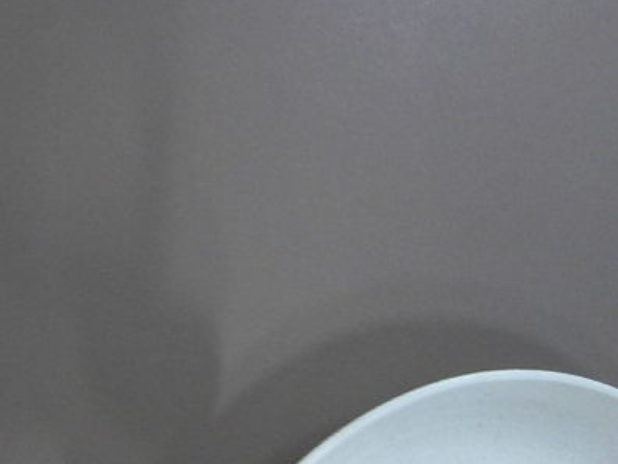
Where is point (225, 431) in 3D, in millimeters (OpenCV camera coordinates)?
(-27, 65, 235)

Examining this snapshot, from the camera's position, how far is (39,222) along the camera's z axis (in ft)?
0.734

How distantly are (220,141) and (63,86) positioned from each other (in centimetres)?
5.3

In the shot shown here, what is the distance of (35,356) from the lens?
22.0 cm

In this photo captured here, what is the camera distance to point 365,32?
258 mm

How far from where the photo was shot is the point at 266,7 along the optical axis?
24.9cm

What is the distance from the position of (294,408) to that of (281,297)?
3.7 centimetres

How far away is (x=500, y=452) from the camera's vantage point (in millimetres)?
252

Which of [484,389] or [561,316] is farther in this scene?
[561,316]

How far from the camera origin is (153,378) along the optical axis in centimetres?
22.9

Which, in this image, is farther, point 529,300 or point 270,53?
point 529,300

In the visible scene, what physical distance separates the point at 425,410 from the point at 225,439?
6.5 centimetres

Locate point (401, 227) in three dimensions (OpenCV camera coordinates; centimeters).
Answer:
(3.2, -0.2, 25.7)

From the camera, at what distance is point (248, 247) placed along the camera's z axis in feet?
0.791

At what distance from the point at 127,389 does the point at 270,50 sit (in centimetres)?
12.3

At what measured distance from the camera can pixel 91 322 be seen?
226mm

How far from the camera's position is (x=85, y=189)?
22.8 cm

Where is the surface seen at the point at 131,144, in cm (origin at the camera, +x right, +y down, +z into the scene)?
(-5.8, -2.8, 23.3)

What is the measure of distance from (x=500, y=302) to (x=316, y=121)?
0.305 feet

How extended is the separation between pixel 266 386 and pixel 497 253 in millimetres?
96
